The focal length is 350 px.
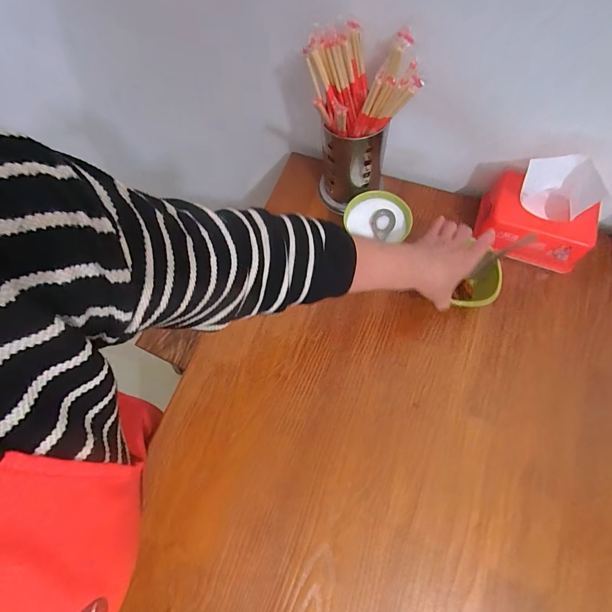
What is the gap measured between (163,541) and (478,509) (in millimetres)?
414

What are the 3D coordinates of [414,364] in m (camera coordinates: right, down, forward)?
(0.165, 0.088, 0.537)

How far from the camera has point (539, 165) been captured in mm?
492

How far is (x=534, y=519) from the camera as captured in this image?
45.8 centimetres

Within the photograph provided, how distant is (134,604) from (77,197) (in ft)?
1.654

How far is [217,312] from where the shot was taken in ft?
0.970

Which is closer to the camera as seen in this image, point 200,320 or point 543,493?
point 200,320

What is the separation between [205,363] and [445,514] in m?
0.391

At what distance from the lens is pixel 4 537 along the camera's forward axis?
162 millimetres

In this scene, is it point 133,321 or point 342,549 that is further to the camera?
point 342,549

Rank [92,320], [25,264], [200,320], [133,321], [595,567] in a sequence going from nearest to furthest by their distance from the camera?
[25,264], [92,320], [133,321], [200,320], [595,567]

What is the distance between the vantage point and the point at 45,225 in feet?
0.504

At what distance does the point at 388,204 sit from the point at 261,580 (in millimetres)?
565

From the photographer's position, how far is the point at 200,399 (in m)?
0.525

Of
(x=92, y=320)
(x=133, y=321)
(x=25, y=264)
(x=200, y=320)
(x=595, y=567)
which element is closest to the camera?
(x=25, y=264)

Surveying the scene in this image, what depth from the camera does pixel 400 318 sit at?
0.559 m

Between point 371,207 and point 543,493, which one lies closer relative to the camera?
point 543,493

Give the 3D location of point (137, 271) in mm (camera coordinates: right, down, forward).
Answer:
(-92, -19, 194)

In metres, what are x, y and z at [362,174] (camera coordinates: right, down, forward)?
(0.089, -0.208, 0.560)

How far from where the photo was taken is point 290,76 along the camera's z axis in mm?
573

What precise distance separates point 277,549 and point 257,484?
0.082 meters

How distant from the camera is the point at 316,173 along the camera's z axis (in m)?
0.681

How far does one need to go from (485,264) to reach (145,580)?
62.9 centimetres
